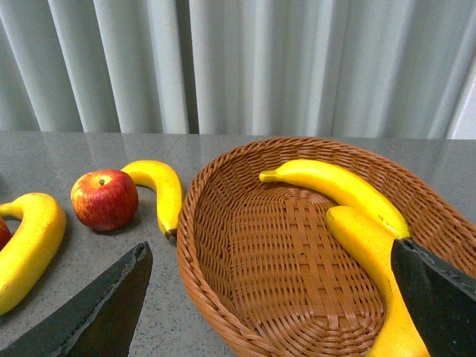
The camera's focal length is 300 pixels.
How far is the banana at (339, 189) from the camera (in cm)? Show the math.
Physical size ≈ 16.1 cm
Endpoints: (280, 165), (401, 215)
Size in the image = √((401 - 280)² + (215 - 165)²) = 131 px
Distance = focal length × physical size / size in the image = 300 × 16.1 / 131 = 36.9 cm
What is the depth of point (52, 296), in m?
0.278
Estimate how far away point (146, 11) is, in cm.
56.9
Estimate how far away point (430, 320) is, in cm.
8.2
